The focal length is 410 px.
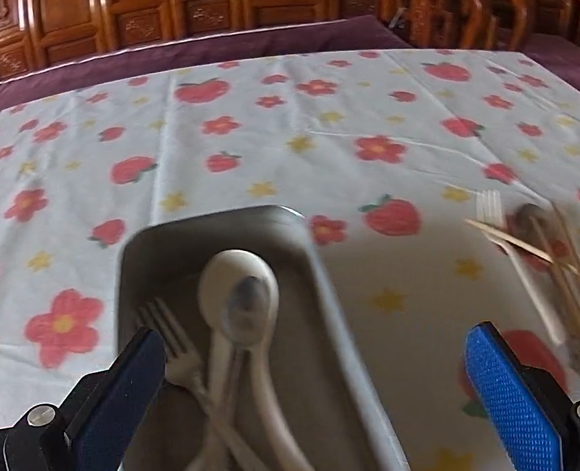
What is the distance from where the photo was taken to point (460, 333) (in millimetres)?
256

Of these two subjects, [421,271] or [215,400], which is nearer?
[215,400]

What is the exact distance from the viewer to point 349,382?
22.6 centimetres

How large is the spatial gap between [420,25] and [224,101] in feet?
2.42

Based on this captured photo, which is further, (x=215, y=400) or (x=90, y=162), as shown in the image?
(x=90, y=162)

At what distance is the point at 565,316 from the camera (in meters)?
0.25

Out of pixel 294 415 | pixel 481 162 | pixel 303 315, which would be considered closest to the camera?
pixel 294 415

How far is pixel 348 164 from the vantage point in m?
0.40

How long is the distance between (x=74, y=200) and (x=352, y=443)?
0.34m

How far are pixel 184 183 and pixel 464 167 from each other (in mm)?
283

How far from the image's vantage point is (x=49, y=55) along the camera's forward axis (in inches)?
42.50

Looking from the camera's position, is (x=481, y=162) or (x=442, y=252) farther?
(x=481, y=162)

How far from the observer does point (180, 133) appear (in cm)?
45.8

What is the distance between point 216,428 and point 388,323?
5.15 inches

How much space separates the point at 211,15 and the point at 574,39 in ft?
4.51

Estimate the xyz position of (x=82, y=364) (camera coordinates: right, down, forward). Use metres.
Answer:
(-0.143, 0.089, 0.247)

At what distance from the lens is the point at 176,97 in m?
0.53

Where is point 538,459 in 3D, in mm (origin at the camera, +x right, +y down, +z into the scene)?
(50, 47, 64)

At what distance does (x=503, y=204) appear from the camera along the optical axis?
350 millimetres

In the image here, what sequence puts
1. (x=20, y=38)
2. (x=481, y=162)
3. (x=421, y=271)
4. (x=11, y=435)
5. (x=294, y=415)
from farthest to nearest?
(x=20, y=38) → (x=481, y=162) → (x=421, y=271) → (x=294, y=415) → (x=11, y=435)

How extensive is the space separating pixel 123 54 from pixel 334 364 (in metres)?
1.14

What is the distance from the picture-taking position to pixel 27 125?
0.52m

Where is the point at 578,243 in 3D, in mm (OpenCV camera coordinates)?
(260, 10, 306)
